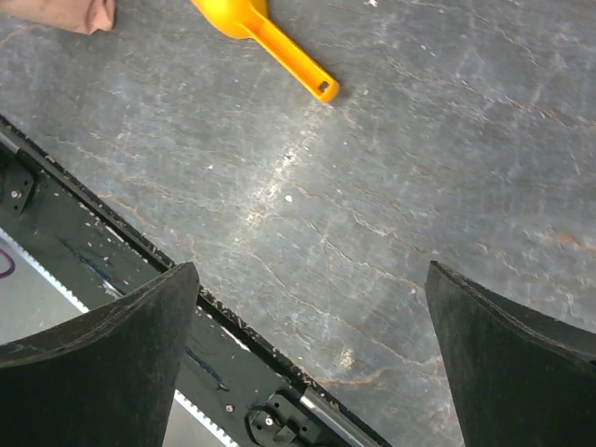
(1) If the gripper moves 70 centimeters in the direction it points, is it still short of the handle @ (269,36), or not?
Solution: no
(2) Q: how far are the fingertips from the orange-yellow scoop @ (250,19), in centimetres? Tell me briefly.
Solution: The fingertips are 32.8 centimeters from the orange-yellow scoop @ (250,19).
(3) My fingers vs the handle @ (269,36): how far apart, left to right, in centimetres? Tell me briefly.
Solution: 4.1 centimeters to the left, approximately.
